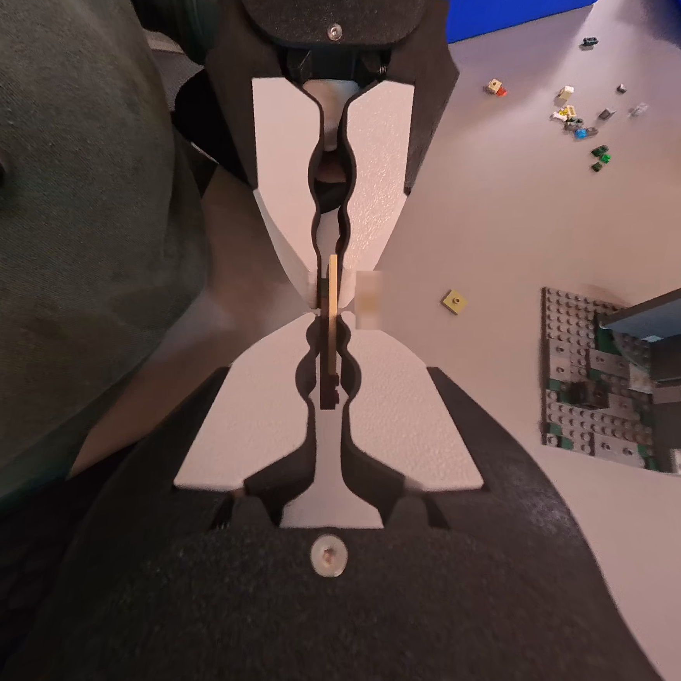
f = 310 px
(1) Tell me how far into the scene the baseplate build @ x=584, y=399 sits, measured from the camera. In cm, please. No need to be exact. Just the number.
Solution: 22
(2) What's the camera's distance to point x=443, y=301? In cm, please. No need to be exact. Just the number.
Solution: 25
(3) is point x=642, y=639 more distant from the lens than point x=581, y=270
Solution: No
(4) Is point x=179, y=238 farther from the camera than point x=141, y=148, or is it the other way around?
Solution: point x=179, y=238
